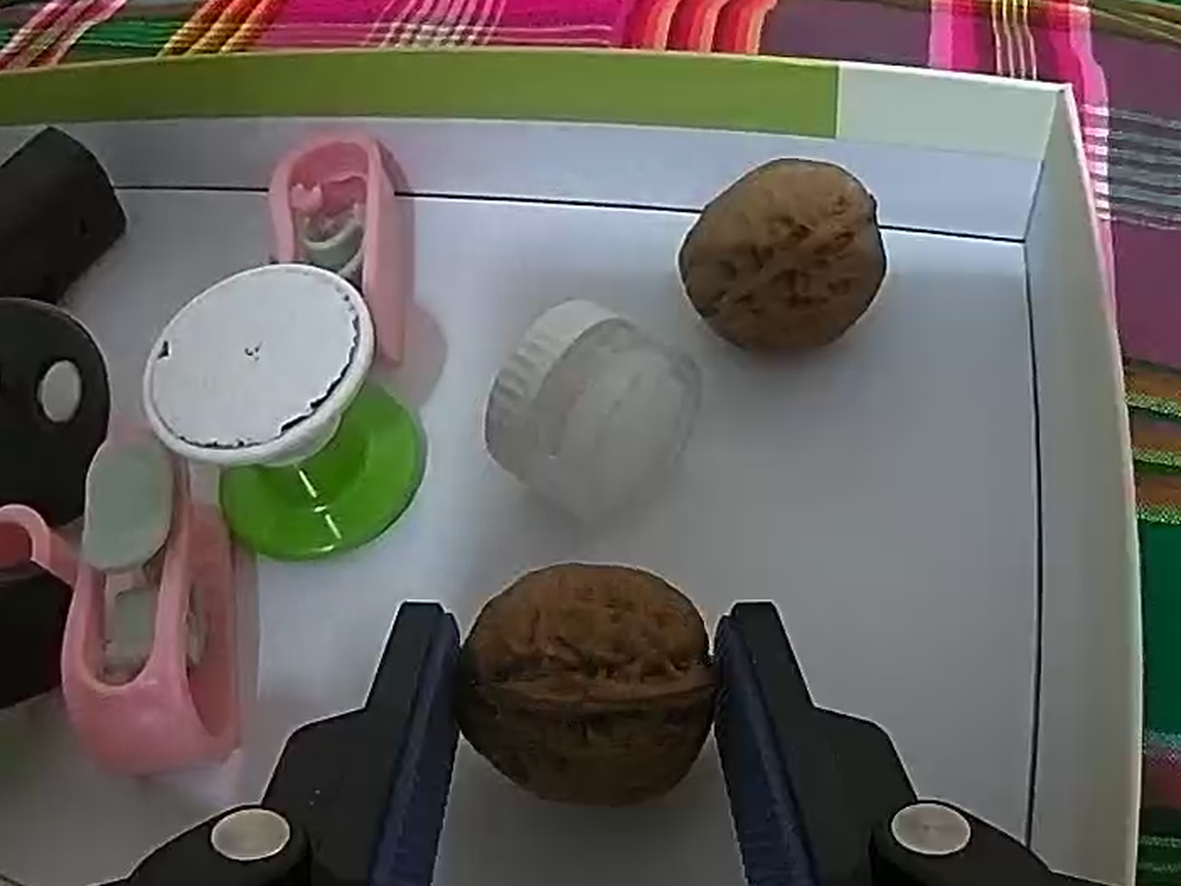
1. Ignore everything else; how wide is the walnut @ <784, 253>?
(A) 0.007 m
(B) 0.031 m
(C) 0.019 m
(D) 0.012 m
(B) 0.031 m
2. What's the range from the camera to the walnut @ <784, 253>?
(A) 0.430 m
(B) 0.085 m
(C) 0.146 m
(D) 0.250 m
(C) 0.146 m
